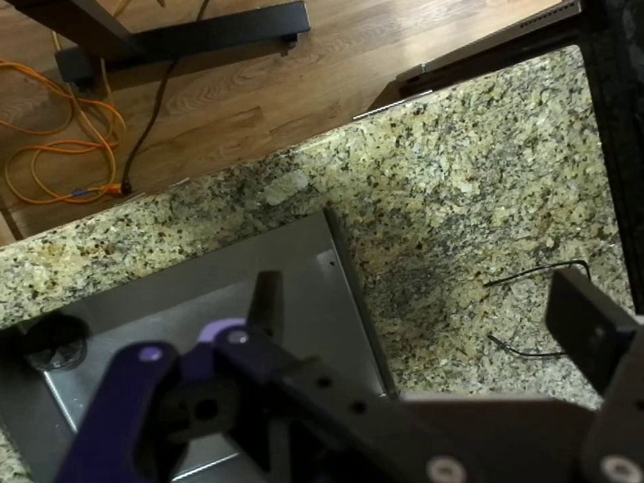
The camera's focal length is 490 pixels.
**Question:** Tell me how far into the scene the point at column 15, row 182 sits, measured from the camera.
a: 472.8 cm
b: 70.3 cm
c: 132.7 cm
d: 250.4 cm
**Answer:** c

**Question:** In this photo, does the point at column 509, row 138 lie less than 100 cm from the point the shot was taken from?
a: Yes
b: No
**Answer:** a

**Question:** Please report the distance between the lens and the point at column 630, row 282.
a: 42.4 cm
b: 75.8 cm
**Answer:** b

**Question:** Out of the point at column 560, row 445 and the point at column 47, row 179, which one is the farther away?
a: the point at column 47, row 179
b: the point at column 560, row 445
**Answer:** a

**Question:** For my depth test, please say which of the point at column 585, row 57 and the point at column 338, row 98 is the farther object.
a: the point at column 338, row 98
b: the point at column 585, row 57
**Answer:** a

